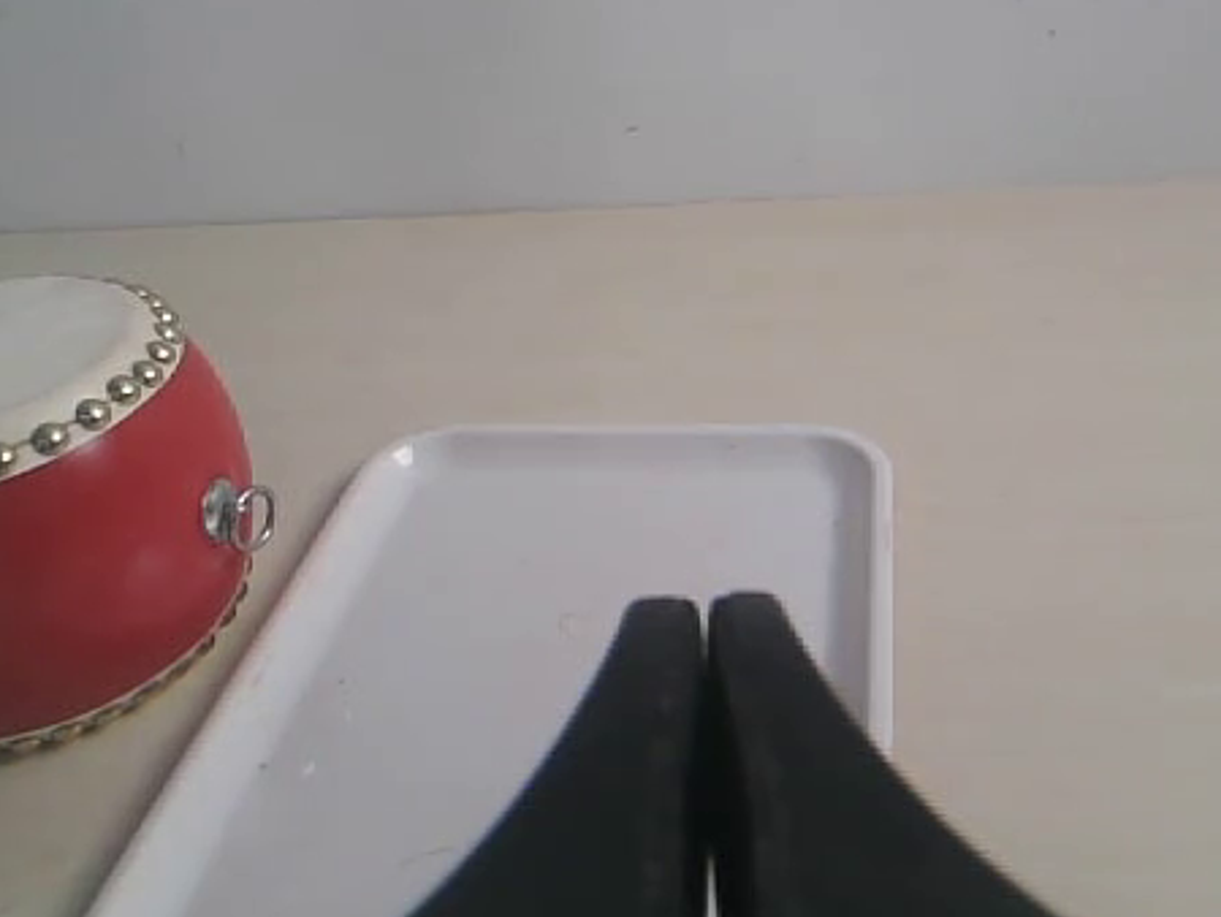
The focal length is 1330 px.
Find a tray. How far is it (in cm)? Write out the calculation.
Location: (500, 619)
Edge pixels: (144, 818), (891, 482)
Size in pixels = √((891 − 144)² + (818 − 482)²) = 819 px
Actual size ≈ 24.7 cm
Depth = focal length × actual size / size in pixels = 1330 × 24.7 / 819 = 40.1 cm
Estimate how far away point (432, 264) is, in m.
0.65
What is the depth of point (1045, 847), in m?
0.33
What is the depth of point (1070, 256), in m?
0.61
